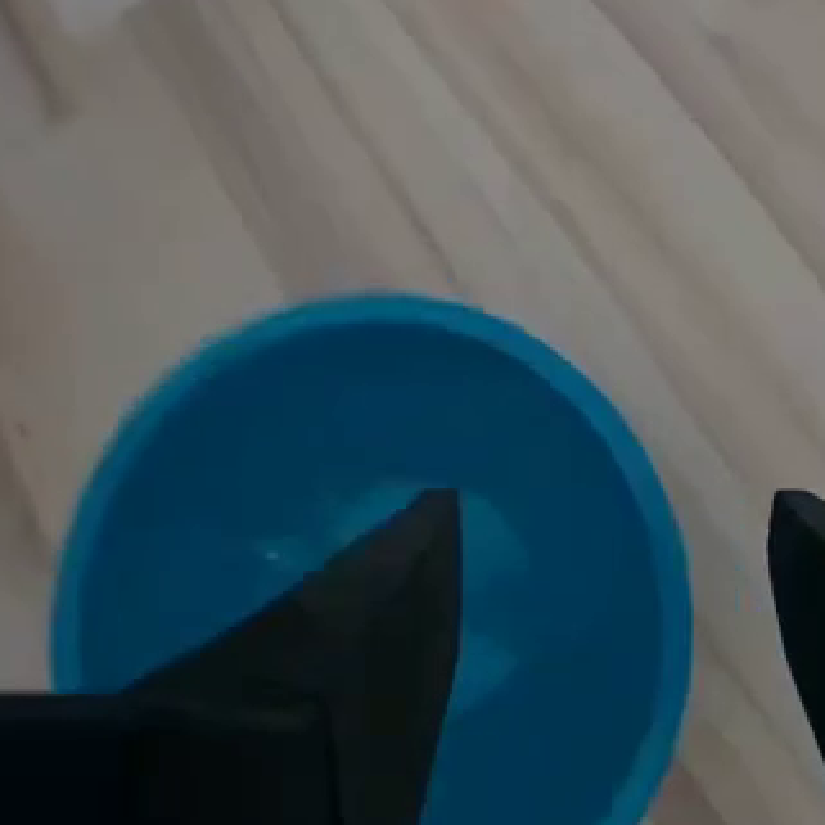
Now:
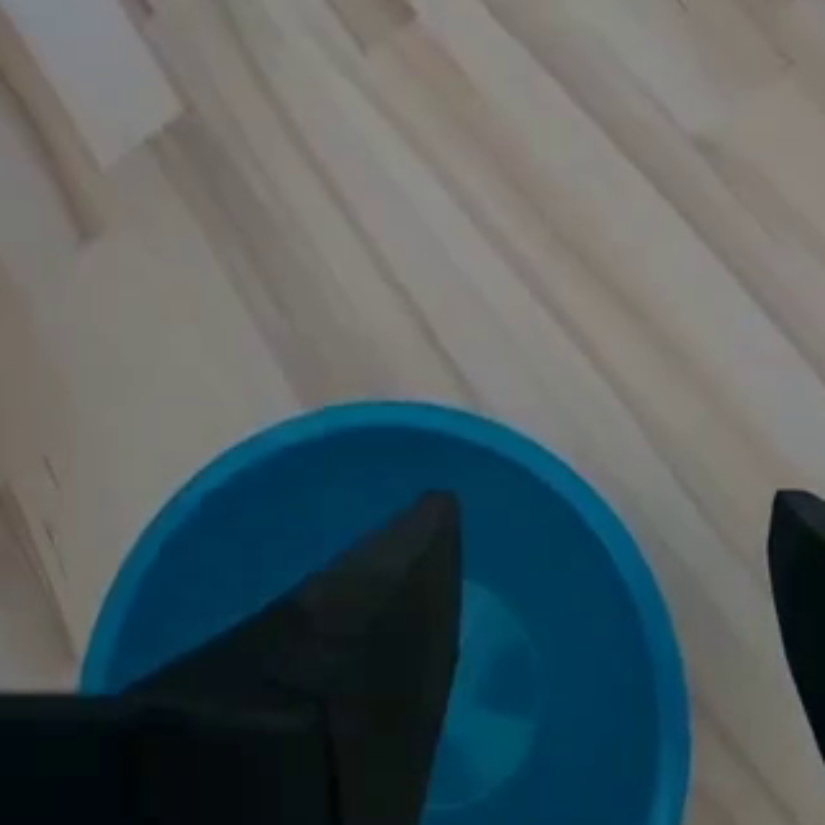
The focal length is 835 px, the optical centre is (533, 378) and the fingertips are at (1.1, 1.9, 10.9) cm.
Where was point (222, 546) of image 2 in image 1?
[206, 443]
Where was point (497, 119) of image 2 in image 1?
[503, 6]
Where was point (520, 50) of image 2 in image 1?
out of view
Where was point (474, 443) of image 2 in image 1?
[474, 339]
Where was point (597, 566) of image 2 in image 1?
[604, 472]
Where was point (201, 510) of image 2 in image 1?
[182, 408]
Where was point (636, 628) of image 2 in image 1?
[644, 538]
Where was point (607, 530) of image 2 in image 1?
[614, 435]
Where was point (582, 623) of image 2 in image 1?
[583, 534]
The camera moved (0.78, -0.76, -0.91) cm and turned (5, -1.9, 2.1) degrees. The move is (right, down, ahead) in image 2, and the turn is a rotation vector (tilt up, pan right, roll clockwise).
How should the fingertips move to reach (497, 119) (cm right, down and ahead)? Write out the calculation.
Match in image 1: (503, 6)
Lens distortion: small
Without the rotation = (503, 6) rotated by (-5, 1.9, -2.1) degrees = (519, 91)
Shift in y = 91 − 119 = -28 px
Pixels from centre = 91 − 378 = -287 px
Depth = (focal length × move down − pixels from centre × move ahead) / shift = (835 × (-0.76) − (-287) × (-0.91)) / (-28) = (-634.6 − 261.17) / (-28) = -895.77 / (-28) = 32.0 cm
Right of the camera = (x − centre x) × depth / focal length = (497 − 533) × 32.0 / 835 = -1.4 cm
Down from the camera = (y − centre y) × depth / focal length = (119 − 378) × 32.0 / 835 = -9.9 cm
Offset = (right, down, depth) − fingertips = (-1.4, -9.9, 32.0) − (1.1, 1.9, 10.9) = (-2.5, -11.8, 21.1) cm
Between the fingers? no
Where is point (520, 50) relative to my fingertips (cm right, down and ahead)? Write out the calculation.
Match in image 1: out of view, so can't triangulate
Depth ≈ 31.9 cm
Right of the camera = (x − centre x) × depth / focal length = (520 − 533) × 31.9 / 835 = -0.5 cm
Down from the camera = (y − centre y) × depth / focal length = (50 − 378) × 31.9 / 835 = -12.5 cm
Offset = (right, down, depth) − fingertips = (-0.5, -12.5, 31.9) − (1.1, 1.9, 10.9) = (-1.6, -14.4, 21.0) cm
Between the fingers? no
